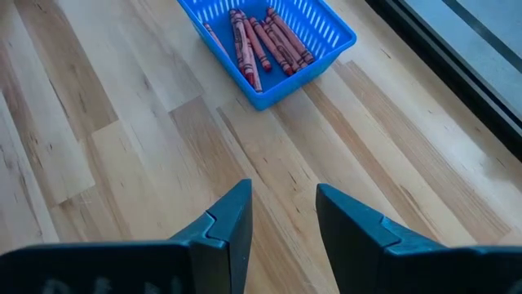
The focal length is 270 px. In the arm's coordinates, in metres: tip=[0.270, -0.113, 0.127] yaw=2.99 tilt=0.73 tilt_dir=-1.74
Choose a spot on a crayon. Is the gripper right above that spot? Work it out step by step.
Crayon: pixel (294, 40)
Going straight down, the gripper lands at: (276, 223)
Error right in the picture ≈ 0.021 m
Error up in the picture ≈ 0.191 m
Picture right, in the arm's axes = (cos(yaw), sin(yaw)) = (cos(2.99), sin(2.99)) = (-0.989, 0.151)
Picture up, in the arm's axes = (-sin(yaw), cos(yaw)) = (-0.151, -0.989)
Move = error right × picture right + error up × picture up = 0.021 × (-0.989, 0.151) + 0.191 × (-0.151, -0.989) = (-0.050, -0.186) m
Target = tip + move = (0.270, -0.113) + (-0.050, -0.186) = (0.220, -0.299) m
Distance to move = √((-0.050)² + (-0.186)²) = 0.193 m
Lined up (within 0.02 m)? 0.193 ≥ 0.02, so no
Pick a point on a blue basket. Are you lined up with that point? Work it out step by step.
Blue basket: pixel (325, 33)
Going straight down, the gripper lands at: (276, 223)
Error right in the picture ≈ 0.049 m
Error up in the picture ≈ 0.181 m
Picture right, in the arm's axes = (cos(yaw), sin(yaw)) = (cos(2.99), sin(2.99)) = (-0.989, 0.151)
Picture up, in the arm's axes = (-sin(yaw), cos(yaw)) = (-0.151, -0.989)
Move = error right × picture right + error up × picture up = 0.049 × (-0.989, 0.151) + 0.181 × (-0.151, -0.989) = (-0.076, -0.172) m
Target = tip + move = (0.270, -0.113) + (-0.076, -0.172) = (0.194, -0.285) m
Distance to move = √((-0.076)² + (-0.172)²) = 0.188 m
Lined up (within 0.02 m)? 0.188 ≥ 0.02, so no
